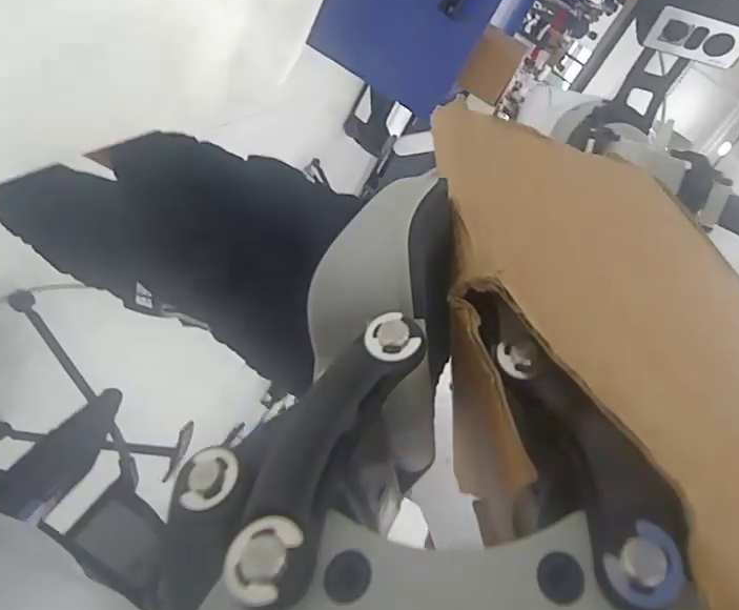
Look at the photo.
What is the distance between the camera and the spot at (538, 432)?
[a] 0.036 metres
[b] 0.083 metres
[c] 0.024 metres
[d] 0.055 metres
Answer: b
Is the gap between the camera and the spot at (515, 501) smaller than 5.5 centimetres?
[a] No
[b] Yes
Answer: a
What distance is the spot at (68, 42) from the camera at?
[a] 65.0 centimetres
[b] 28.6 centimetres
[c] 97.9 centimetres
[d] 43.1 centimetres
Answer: b
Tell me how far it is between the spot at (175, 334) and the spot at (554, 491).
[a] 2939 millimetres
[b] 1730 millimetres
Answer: a
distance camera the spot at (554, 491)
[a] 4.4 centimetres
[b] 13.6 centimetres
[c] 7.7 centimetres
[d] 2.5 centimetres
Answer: c
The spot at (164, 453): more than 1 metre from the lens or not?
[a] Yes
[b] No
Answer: a
